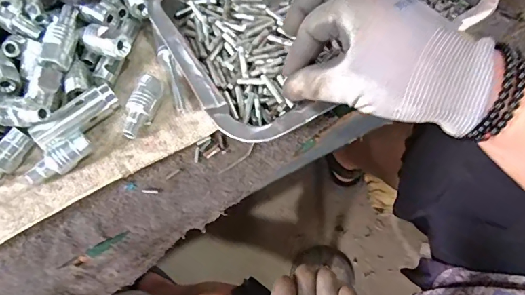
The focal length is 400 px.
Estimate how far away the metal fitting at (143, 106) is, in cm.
32.0
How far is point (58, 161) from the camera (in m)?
0.300
